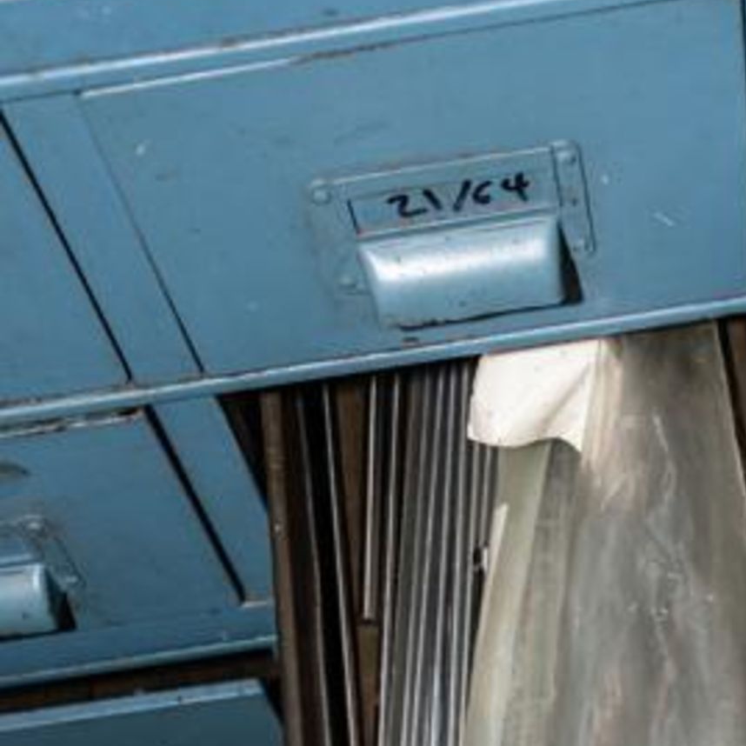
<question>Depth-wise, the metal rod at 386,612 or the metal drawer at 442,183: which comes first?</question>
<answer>the metal drawer</answer>
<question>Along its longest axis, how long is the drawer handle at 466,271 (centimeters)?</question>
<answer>approx. 6.1 cm</answer>
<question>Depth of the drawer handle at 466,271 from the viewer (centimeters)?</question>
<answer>approx. 84.3 cm</answer>
